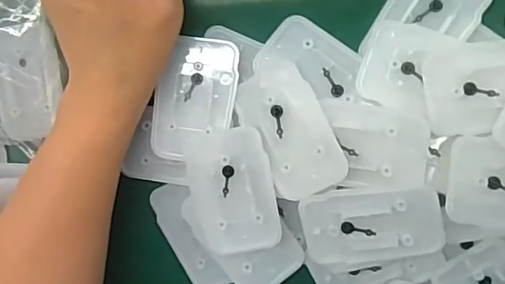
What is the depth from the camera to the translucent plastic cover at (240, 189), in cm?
29.2
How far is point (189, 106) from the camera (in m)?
0.294
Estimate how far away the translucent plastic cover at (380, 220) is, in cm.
27.7
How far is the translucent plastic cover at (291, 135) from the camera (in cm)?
28.3
